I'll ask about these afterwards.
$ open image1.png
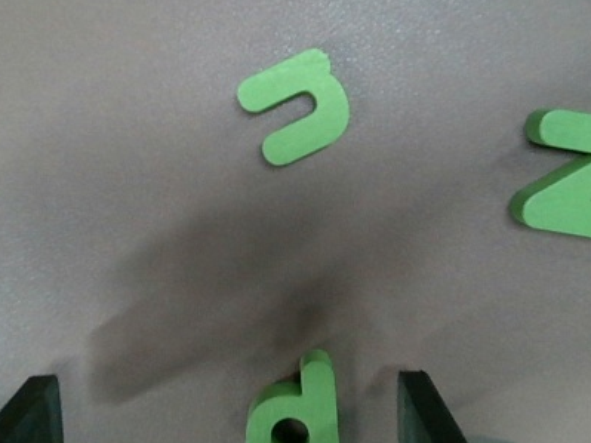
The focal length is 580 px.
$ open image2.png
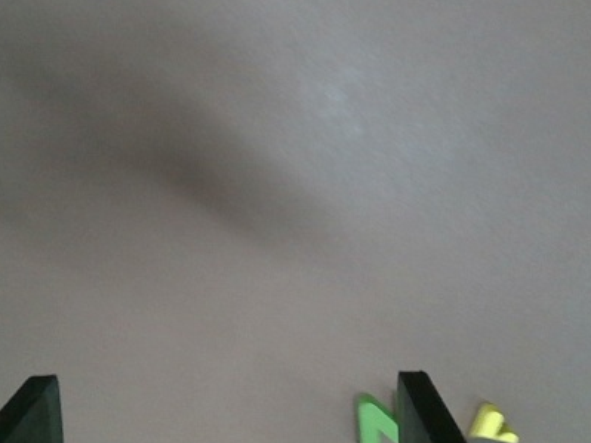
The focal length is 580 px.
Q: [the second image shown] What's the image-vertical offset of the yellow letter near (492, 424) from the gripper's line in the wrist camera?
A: 8cm down
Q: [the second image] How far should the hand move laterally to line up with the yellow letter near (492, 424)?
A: 13cm right
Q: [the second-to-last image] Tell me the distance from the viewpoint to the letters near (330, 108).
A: 14cm
